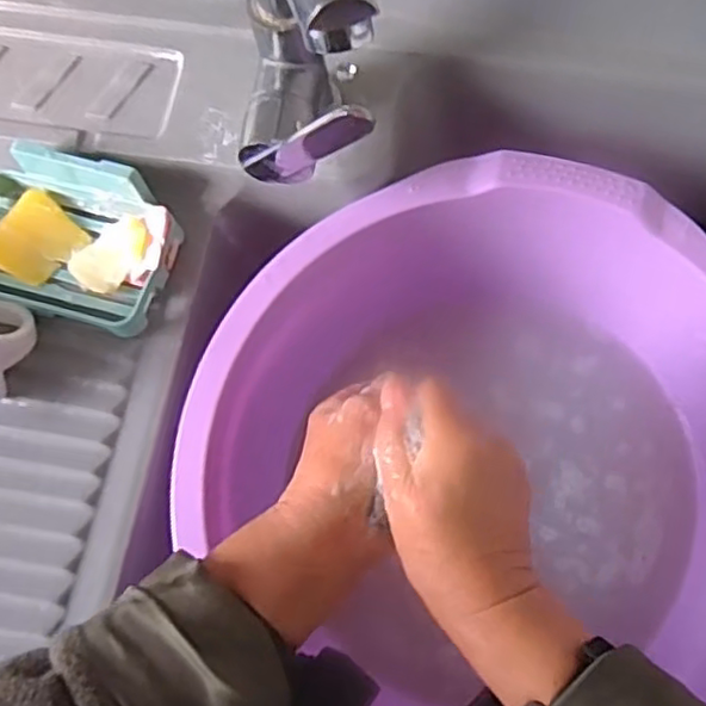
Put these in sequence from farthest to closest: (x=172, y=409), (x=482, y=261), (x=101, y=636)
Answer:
(x=482, y=261)
(x=172, y=409)
(x=101, y=636)

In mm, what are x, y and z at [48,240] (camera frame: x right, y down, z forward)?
(-204, -77, 543)

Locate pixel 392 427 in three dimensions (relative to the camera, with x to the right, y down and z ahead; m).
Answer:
(0.023, 0.038, 0.377)

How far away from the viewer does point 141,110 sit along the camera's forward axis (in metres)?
0.557

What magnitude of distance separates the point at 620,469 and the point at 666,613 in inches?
4.70

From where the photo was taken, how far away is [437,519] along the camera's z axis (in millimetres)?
348

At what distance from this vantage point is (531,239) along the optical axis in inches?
23.83

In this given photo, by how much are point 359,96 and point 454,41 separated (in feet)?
0.298

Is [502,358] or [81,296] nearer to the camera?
[81,296]

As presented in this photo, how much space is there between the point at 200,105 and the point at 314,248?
13.2 centimetres

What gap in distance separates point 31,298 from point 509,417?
370 millimetres

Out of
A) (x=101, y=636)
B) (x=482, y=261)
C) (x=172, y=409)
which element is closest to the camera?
(x=101, y=636)

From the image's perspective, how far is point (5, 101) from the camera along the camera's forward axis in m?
0.572

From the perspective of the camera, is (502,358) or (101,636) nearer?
(101,636)

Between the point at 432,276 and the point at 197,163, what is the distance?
0.201 meters

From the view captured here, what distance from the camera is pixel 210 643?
33.0 centimetres

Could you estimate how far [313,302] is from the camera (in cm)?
55.1

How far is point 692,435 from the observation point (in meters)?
0.584

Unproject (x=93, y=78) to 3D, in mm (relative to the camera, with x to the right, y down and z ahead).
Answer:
(-183, -199, 568)

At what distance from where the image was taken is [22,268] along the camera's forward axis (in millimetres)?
546

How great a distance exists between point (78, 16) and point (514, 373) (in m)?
0.437

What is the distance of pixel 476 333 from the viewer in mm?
629
